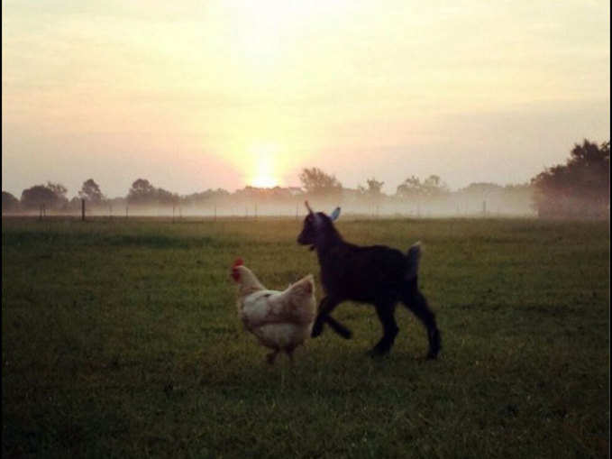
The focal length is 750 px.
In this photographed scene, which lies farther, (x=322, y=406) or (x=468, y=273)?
(x=468, y=273)

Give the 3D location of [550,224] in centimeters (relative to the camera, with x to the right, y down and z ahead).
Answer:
(1765, -32, 5449)

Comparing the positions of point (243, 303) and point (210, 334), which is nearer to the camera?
point (243, 303)

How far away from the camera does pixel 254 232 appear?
141ft

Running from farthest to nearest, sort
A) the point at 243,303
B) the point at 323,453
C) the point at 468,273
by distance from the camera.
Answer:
the point at 468,273 > the point at 243,303 > the point at 323,453

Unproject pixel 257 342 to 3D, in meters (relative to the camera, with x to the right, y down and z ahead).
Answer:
(-0.76, 1.76, 11.80)

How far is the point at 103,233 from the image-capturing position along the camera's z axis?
3976 cm

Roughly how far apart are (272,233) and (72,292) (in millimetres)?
24911

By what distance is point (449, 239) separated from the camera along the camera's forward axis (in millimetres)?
35277

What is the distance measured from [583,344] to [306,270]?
10.7 m

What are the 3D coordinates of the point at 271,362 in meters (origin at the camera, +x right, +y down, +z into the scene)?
(-0.46, 1.79, 10.11)

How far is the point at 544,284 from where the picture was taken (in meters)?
19.5

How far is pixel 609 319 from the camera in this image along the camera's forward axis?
570 inches

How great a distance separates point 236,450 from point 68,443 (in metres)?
1.63

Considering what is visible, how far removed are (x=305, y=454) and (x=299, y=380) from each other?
8.25 ft

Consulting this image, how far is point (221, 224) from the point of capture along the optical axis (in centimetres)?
5782

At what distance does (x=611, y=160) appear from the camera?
76.8m

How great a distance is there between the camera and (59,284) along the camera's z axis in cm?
1936

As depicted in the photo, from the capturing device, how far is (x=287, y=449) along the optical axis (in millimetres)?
6969

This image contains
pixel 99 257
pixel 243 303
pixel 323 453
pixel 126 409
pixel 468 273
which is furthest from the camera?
pixel 99 257

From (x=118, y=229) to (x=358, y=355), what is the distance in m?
35.6

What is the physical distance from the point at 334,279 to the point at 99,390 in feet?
12.1

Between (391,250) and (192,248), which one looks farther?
(192,248)
